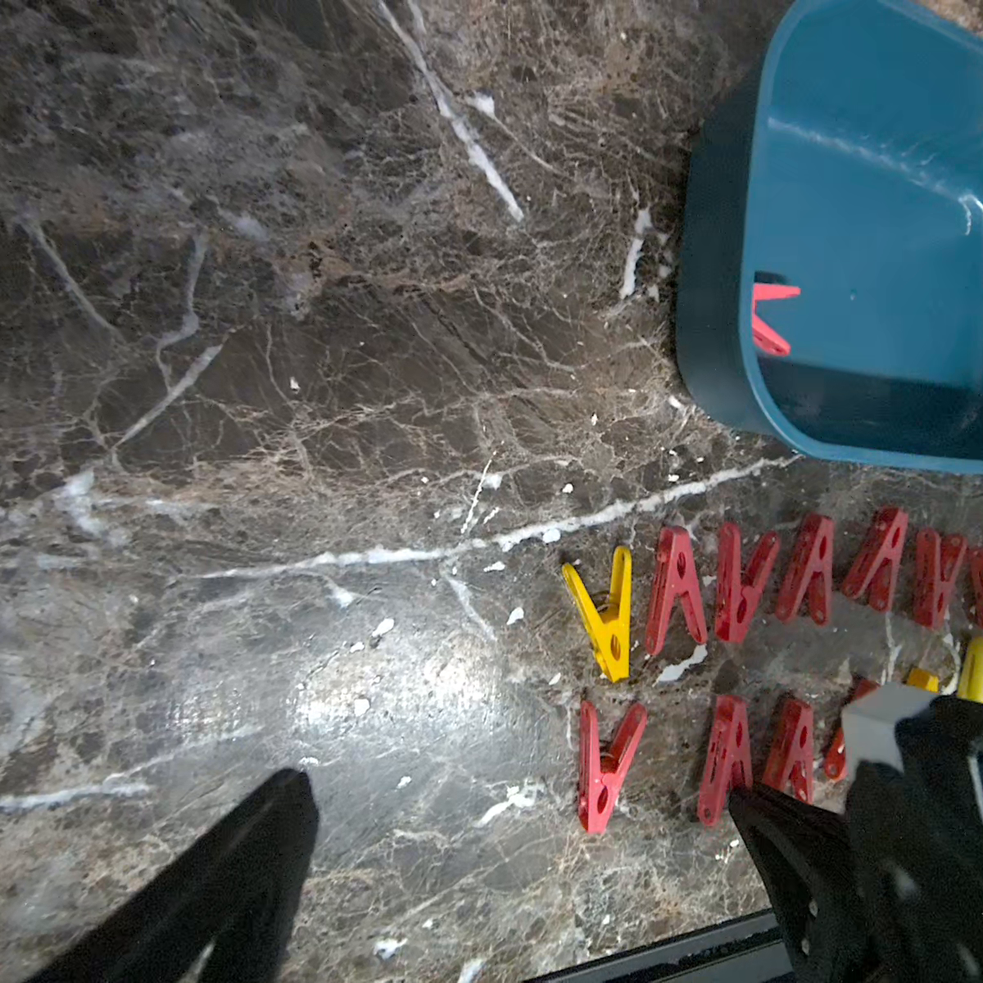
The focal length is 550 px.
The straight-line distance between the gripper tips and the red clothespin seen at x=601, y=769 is 0.176 meters.
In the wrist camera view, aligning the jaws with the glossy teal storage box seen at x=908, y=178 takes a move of 0.183 meters to the right and 0.088 meters up.
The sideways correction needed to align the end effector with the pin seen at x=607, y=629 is 0.015 meters to the right.
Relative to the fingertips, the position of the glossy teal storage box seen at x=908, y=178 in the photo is higher.
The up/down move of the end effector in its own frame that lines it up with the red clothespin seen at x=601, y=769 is 0.139 meters down.
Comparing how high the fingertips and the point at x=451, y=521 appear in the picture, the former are lower.
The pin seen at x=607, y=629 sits 0.245 meters from the camera.
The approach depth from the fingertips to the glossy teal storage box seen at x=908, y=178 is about 0.275 meters.
